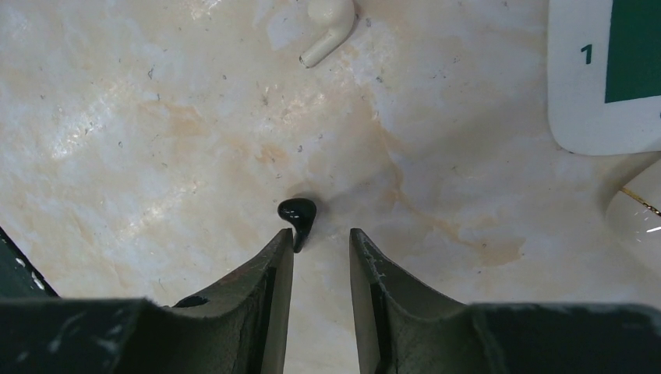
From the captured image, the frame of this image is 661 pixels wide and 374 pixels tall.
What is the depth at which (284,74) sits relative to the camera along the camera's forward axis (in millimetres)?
148

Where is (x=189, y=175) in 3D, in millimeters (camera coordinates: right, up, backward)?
(-75, 7, -178)

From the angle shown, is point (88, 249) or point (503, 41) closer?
point (503, 41)

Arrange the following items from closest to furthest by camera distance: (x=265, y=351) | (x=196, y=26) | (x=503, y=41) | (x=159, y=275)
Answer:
1. (x=265, y=351)
2. (x=503, y=41)
3. (x=196, y=26)
4. (x=159, y=275)

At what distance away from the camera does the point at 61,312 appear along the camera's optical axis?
0.033 meters

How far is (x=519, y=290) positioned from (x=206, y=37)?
18.3 centimetres

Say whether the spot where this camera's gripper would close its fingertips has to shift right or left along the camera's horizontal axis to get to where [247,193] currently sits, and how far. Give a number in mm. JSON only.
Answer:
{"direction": "left", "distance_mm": 39}

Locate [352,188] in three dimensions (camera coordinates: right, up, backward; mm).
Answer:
(10, 0, -157)

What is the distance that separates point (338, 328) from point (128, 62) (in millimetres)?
176

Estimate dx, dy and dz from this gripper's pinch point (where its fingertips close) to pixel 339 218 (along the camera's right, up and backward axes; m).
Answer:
(0.008, 0.006, -0.015)

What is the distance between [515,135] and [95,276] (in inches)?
10.32

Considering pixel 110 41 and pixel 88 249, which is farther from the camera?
pixel 88 249

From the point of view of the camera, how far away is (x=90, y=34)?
166mm

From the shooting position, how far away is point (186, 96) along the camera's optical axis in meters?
0.164

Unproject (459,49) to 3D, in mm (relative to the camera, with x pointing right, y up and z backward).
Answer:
(49, 53, -128)

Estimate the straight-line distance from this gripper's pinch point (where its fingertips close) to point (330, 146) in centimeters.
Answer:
4.0

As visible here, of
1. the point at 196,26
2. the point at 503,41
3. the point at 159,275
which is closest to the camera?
the point at 503,41

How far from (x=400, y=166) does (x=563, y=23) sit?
0.077 metres

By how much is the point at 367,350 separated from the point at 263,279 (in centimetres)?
3.3

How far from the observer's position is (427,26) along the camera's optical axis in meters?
0.128

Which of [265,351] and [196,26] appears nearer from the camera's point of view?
[265,351]

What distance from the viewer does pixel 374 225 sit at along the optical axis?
161mm

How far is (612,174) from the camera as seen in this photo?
0.421ft

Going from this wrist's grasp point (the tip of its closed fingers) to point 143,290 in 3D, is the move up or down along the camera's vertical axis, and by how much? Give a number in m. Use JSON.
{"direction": "down", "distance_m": 0.045}

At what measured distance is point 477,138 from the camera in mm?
137

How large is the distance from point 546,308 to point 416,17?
0.123 metres

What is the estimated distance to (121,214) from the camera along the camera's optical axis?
20.0 centimetres
